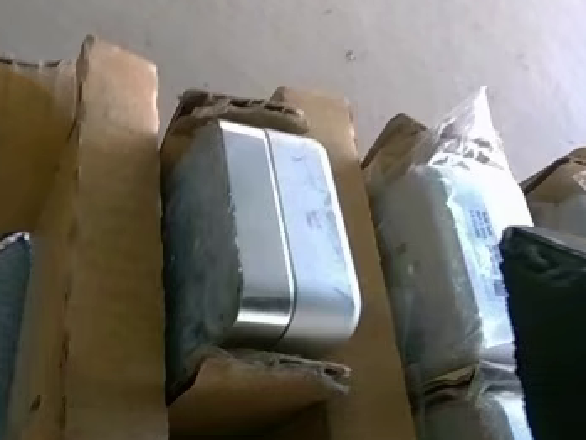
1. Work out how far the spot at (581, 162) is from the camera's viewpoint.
approx. 157 mm
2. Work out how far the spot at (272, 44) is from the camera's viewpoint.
approx. 204 mm
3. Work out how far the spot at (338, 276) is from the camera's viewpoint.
approx. 103 mm
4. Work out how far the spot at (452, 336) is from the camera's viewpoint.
approx. 118 mm
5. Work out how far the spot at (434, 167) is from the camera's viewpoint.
approx. 132 mm
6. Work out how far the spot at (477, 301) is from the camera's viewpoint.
approx. 119 mm
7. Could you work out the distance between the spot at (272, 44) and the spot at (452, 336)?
approx. 118 mm
